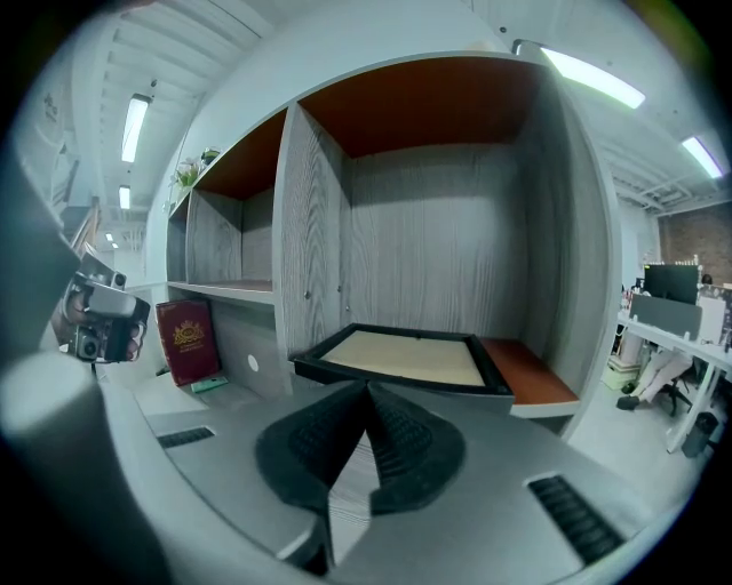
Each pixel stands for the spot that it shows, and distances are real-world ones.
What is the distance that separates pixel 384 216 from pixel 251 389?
58.5 centimetres

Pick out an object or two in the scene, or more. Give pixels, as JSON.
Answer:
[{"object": "dark red book", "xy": [189, 338]}]

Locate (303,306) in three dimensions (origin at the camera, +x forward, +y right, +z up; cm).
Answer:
(16.6, -6.2, -1.6)

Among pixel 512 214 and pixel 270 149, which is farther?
pixel 270 149

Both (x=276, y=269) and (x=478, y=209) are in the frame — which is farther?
(x=478, y=209)

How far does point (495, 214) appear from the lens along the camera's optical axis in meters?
0.17

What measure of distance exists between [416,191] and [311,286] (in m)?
0.18

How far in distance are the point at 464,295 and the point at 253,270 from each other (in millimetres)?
417

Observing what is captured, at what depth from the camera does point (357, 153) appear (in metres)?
0.22

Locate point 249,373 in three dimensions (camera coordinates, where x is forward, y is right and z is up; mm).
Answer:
(414, -332, -237)

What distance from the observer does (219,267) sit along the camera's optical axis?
0.32m

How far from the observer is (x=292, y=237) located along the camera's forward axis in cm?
14.7

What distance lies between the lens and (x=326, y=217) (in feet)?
0.63

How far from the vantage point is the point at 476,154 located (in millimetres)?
170

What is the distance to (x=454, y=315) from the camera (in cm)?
20.9

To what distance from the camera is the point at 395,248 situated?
0.23m

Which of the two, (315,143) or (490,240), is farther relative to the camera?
(490,240)

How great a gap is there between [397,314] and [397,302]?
18 mm
